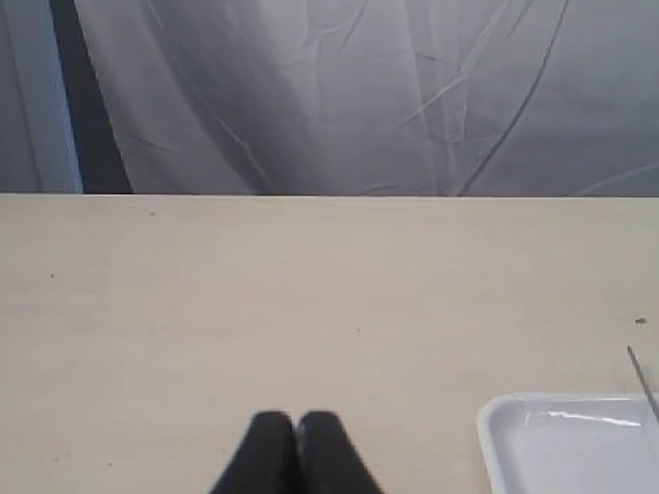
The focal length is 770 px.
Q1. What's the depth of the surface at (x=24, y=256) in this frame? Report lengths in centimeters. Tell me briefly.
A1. 59.6 cm or so.

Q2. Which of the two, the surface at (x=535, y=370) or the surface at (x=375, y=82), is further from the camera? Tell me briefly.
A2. I'd go with the surface at (x=375, y=82).

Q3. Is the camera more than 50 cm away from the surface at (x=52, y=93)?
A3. yep

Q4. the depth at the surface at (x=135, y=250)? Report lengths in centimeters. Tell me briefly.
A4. I'd estimate 60.6 cm.

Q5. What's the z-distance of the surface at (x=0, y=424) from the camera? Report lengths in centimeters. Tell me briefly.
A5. 42.0 cm from the camera.

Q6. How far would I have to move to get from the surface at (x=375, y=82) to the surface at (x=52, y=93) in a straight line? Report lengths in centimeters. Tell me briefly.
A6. ~40.6 cm

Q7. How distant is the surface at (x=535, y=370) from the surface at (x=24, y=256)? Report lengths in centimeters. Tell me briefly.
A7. I'd say 39.0 cm.

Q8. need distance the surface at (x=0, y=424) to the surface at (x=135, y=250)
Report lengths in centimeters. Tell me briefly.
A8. Roughly 21.1 cm.

